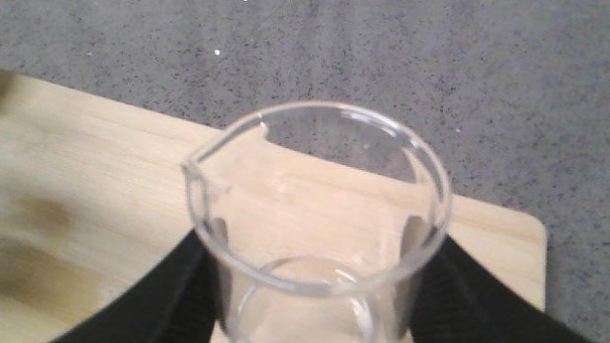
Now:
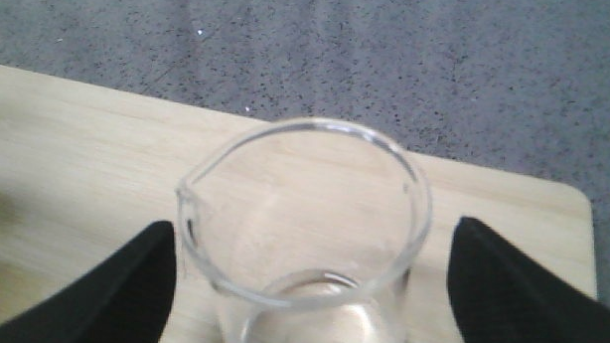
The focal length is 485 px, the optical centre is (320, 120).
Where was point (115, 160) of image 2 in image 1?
[151, 175]
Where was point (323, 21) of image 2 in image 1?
[328, 47]
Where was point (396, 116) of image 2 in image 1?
hidden
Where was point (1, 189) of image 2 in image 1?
[55, 197]
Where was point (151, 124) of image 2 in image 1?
[179, 144]
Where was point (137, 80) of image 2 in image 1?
[162, 97]
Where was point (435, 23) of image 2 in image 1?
[429, 54]
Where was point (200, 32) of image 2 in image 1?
[217, 52]
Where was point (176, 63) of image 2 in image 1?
[195, 82]
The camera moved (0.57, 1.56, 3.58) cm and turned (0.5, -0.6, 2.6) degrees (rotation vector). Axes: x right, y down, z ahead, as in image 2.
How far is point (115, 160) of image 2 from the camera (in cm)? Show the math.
Match in image 1: (151, 175)
Lens distortion: small
Corrected for the turn = (151, 175) rotated by (-0.5, 0.6, -2.6) degrees = (159, 187)
Shift in x = 159 - 115 = 44 px
Pixels from centre = 159 - 320 = -161 px
Depth = (focal length * move right - pixels from centre * move ahead) / shift = (485 * 0.57 - (-161) * 3.58) / 44 = (276.45 - (-576.38)) / 44 = 852.83 / 44 = 19.4 cm
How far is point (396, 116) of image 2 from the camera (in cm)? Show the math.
Match in image 1: hidden, so can't triangulate
Depth ≈ 24.8 cm
